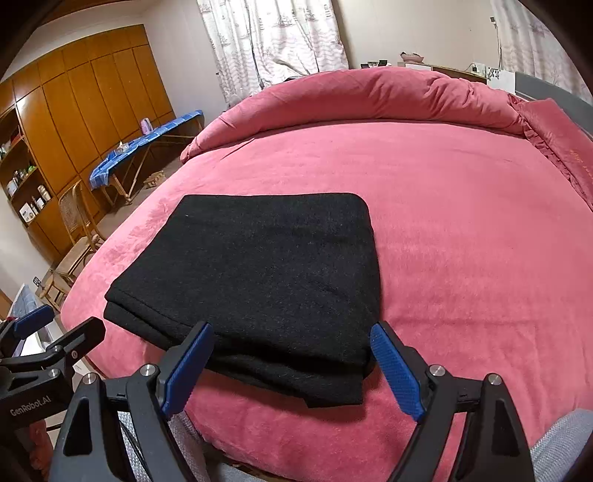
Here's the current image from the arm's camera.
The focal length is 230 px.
Input: How long would a straight line from the point at (171, 293) to the point at (121, 223) be?
[A] 3954 millimeters
[B] 2163 millimeters
Output: B
Input: I'd like the distance from the camera to the point at (275, 370).
[A] 165 millimeters
[B] 334 millimeters
Output: A
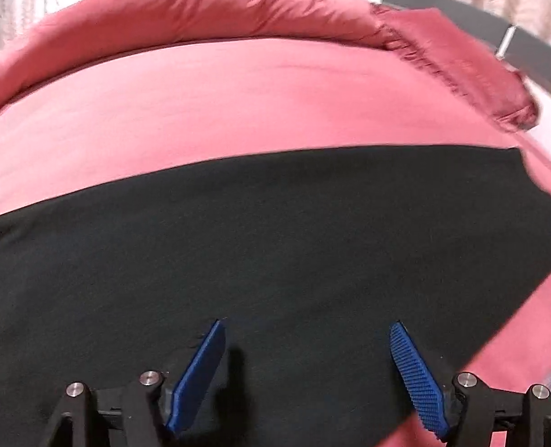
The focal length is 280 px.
Input: How long would a straight line from the point at (263, 44) to the point at (106, 213) be?
[A] 3622 millimeters
[B] 1111 millimeters
[C] 615 millimeters
[D] 2006 millimeters
Output: C
Input: I'd like the distance from the camera to the point at (360, 290).
[A] 96 millimeters
[B] 168 millimeters
[C] 31 millimeters
[D] 54 millimeters
Output: B
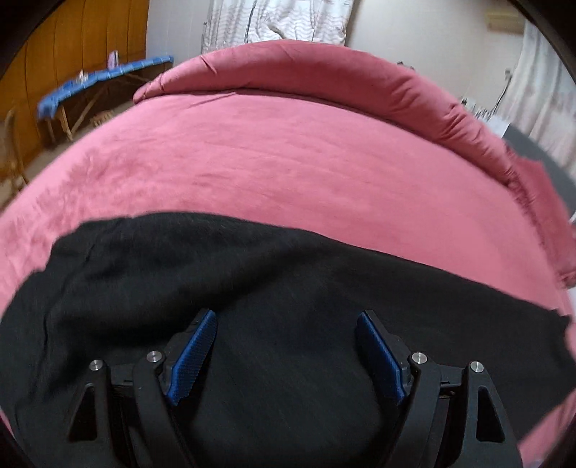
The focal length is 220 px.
Input: How long would a straight line from the point at (223, 361) to the point at (350, 142) be?
[A] 391 millimeters
[B] 144 millimeters
[C] 237 millimeters
Output: A
Input: I'd like the distance from the camera to the point at (221, 394).
[A] 46 millimeters
[B] 92 millimeters
Output: B
